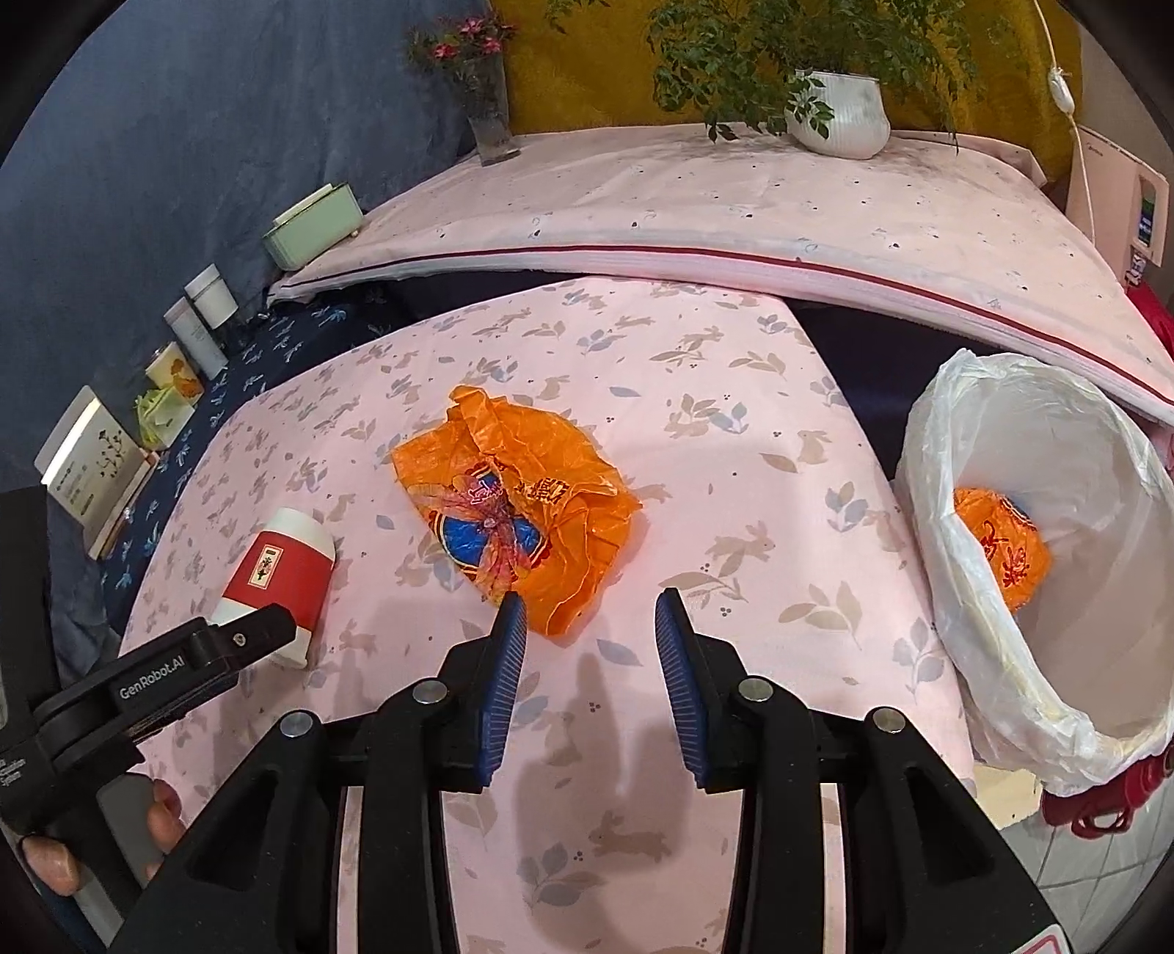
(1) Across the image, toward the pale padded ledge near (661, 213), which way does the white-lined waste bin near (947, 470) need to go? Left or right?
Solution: Left
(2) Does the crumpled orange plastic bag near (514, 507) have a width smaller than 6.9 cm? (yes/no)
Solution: No
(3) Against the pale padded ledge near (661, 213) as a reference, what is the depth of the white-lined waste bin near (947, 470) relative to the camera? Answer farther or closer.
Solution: Closer
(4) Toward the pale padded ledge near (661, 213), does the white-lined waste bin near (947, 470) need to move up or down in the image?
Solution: Up
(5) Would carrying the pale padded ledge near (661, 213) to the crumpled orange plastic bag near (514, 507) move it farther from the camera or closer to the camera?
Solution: Closer
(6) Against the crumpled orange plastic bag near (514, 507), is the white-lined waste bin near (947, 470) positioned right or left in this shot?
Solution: Right
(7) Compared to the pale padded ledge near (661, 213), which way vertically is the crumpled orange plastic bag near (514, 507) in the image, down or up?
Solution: Down
